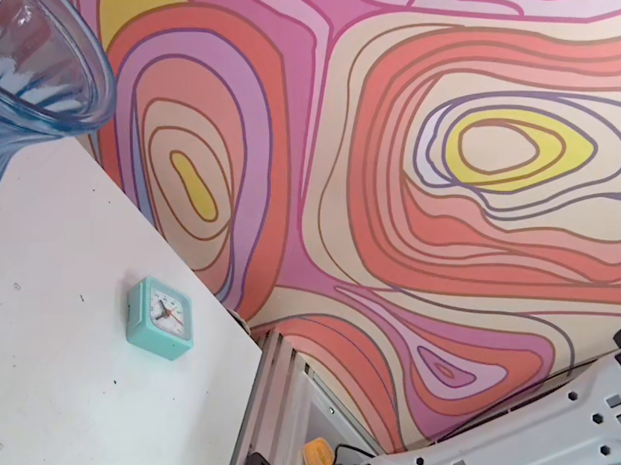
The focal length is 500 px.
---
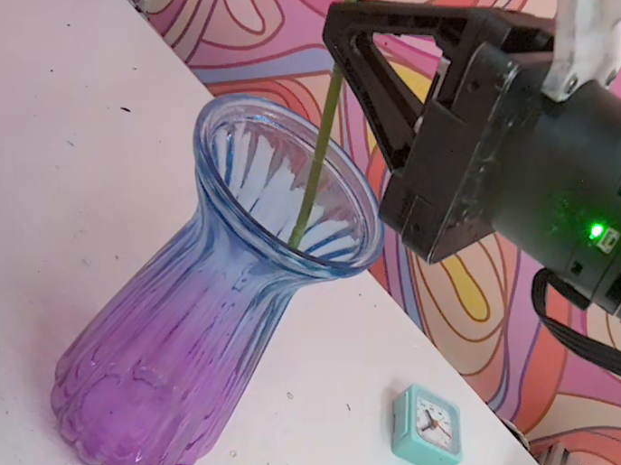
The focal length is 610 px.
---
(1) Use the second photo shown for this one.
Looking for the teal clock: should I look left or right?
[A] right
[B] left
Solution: [A] right
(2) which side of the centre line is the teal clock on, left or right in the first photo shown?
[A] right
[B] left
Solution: [B] left
